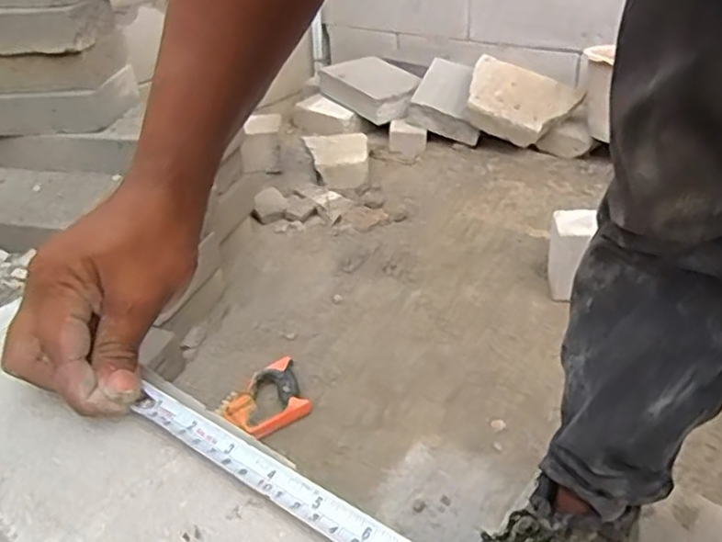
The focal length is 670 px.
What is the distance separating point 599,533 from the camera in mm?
590

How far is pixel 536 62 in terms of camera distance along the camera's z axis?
203.0 cm

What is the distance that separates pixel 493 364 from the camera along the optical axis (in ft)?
3.708

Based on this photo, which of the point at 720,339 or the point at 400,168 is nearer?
the point at 720,339

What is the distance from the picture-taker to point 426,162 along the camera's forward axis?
189.6cm

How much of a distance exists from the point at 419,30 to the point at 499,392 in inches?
59.52

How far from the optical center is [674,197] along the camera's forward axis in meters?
0.385

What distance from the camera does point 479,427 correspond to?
3.315 ft

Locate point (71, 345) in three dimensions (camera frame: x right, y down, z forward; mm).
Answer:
(-135, 35, 311)

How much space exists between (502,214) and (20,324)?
54.46 inches

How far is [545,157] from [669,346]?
1.441 metres

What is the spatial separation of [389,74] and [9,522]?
1882 mm

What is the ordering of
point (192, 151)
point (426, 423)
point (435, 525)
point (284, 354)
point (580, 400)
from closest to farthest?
point (192, 151), point (580, 400), point (435, 525), point (426, 423), point (284, 354)

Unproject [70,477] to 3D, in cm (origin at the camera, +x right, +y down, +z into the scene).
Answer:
(-13.0, 9.2, 29.8)

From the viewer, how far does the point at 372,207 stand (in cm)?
163.6

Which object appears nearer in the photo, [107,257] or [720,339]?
[107,257]

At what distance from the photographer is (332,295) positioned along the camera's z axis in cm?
132.3

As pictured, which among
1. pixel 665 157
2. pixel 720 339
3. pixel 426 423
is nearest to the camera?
pixel 665 157

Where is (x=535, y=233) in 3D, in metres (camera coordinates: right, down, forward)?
(0.385, -0.082, 1.481)

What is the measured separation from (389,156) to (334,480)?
47.16 inches

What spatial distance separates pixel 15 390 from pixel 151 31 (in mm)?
1864

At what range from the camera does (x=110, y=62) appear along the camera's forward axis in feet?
4.602
